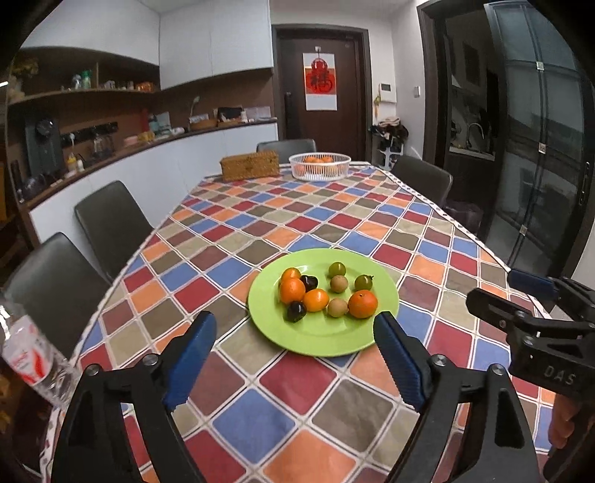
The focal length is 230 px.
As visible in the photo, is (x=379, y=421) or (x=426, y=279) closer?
(x=379, y=421)

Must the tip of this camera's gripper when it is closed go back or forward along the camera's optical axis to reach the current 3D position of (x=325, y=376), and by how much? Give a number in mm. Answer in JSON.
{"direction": "forward", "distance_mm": 102}

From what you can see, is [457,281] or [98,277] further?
[98,277]

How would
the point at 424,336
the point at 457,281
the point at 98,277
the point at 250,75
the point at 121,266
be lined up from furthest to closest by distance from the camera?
1. the point at 250,75
2. the point at 121,266
3. the point at 98,277
4. the point at 457,281
5. the point at 424,336

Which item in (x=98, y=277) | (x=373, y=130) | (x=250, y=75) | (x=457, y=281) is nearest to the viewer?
(x=457, y=281)

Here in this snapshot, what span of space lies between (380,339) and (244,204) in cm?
64.1

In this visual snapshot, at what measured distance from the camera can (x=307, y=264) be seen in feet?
1.287

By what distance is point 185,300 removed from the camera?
347 millimetres

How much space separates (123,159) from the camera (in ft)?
3.066

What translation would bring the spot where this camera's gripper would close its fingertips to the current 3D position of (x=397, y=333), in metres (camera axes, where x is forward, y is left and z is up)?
(-0.037, -0.047, -0.002)

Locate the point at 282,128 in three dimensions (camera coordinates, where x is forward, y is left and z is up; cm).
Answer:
(197.0, 12.5, 119.6)

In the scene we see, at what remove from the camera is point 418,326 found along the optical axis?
275mm

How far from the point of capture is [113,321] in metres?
0.298

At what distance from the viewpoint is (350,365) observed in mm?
242

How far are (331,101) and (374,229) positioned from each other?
2.144 meters

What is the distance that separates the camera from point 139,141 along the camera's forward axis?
1.388 metres

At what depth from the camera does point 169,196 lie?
5.011 ft

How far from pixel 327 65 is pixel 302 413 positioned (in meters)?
2.651

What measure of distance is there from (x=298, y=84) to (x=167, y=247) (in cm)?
222.1

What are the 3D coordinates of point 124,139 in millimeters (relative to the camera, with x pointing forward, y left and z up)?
(1239, 1315, 874)

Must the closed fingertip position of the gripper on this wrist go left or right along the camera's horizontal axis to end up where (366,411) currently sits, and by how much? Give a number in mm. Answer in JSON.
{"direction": "right", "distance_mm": 76}

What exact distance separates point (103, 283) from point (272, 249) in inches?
27.41

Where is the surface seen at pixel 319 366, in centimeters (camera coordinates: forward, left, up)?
(24.4, -2.9, -13.4)

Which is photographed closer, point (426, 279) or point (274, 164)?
point (426, 279)

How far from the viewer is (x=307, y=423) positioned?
18.6 centimetres

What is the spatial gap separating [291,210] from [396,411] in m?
0.534

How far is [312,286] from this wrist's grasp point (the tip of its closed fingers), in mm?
208
